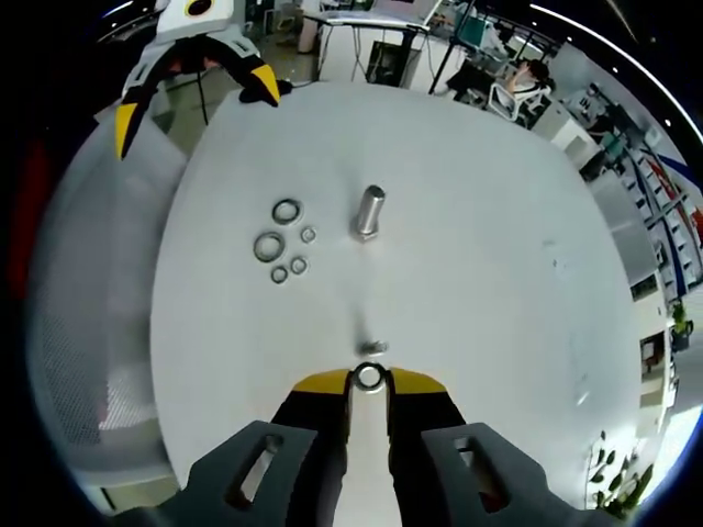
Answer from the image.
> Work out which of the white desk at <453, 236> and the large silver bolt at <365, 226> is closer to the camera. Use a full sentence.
Of the large silver bolt at <365, 226> and the white desk at <453, 236>, the one nearer the lens is the large silver bolt.
